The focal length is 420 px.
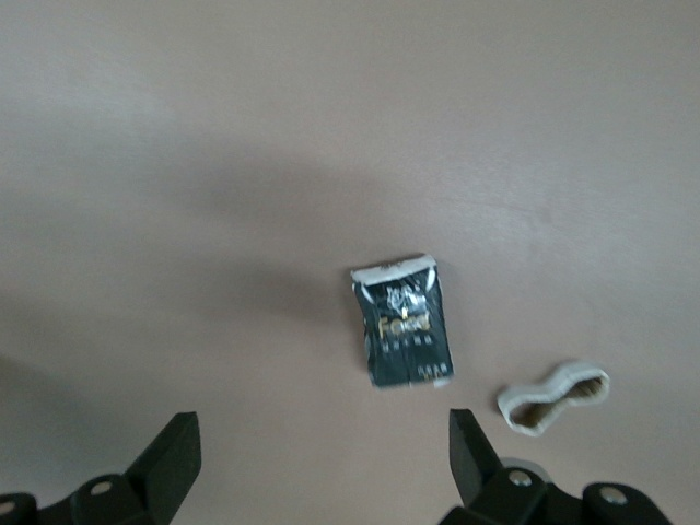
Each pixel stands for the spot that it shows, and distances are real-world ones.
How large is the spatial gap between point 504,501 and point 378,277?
163mm

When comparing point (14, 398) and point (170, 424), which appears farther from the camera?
point (14, 398)

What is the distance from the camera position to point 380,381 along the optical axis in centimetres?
25.4

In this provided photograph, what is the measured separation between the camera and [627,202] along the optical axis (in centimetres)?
26.2

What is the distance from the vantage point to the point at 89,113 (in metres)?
0.272

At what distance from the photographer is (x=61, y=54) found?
267 millimetres

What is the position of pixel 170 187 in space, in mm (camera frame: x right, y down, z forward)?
(-120, -50, 276)

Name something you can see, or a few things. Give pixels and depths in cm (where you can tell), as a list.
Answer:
- crumpled black foil wrapper [403,323]: 24.7 cm
- tan rubber band [552,396]

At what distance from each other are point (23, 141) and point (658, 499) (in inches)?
19.44

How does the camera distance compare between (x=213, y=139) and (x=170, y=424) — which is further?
(x=213, y=139)

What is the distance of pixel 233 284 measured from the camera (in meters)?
0.284

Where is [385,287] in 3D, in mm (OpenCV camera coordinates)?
(19, 13, 247)

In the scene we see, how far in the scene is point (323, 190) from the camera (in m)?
0.271

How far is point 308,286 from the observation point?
0.923 ft

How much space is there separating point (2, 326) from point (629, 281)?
0.429m

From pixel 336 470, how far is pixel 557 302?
7.55 inches

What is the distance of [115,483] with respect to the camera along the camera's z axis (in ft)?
0.346

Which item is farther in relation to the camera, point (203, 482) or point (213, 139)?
point (203, 482)
